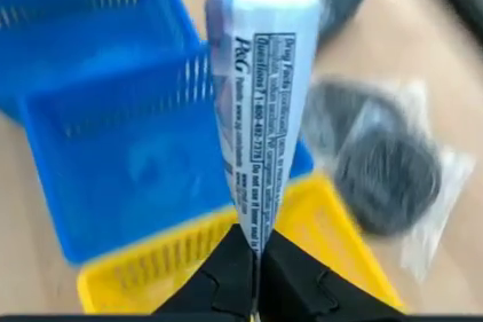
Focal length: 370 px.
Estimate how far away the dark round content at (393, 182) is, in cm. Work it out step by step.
True span: about 7.4 cm
Opposite edges: (364, 135), (416, 220)
Span in the image = sqrt((416 - 364)^2 + (220 - 135)^2) = 100 px
Distance from the camera = focal length * true span / span in the image = 370 * 7.4 / 100 = 27.4 cm
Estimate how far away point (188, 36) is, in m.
0.258
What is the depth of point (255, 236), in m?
0.091
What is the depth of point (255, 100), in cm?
7.9
